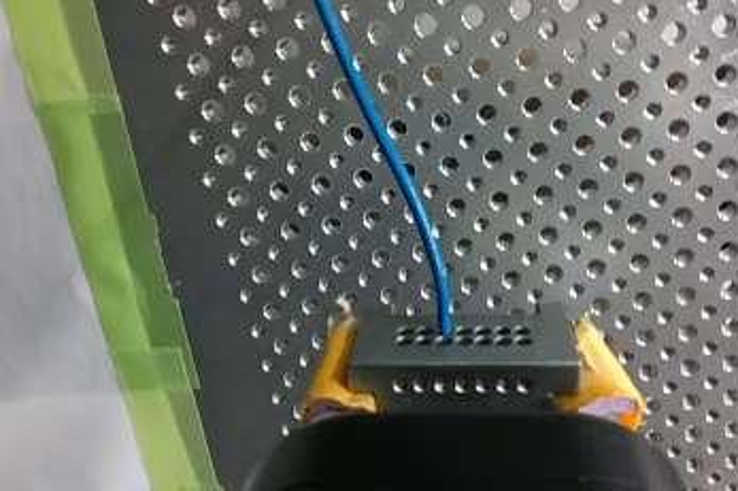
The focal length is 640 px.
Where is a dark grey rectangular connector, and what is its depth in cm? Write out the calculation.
Pixel: (505, 364)
Edge pixels: (348, 368), (578, 355)
Apparent size = √((578 - 348)² + (368 - 355)²) = 230 px
Actual size ≈ 4.3 cm
Distance from the camera = focal length · actual size / apparent size = 640 · 4.3 / 230 = 12.0 cm
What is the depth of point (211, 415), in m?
0.346
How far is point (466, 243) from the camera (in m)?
0.307
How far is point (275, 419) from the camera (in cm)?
34.5
